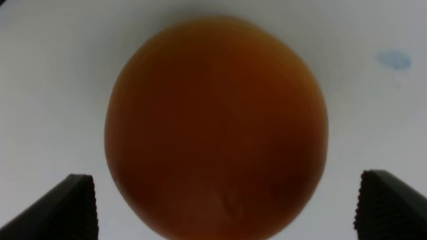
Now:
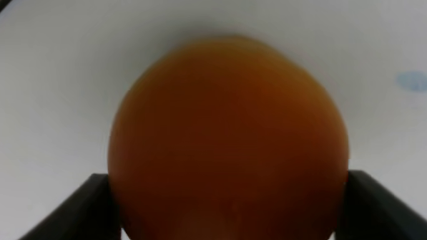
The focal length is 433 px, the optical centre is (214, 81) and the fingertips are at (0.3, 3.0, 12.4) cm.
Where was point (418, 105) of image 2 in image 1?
[398, 82]
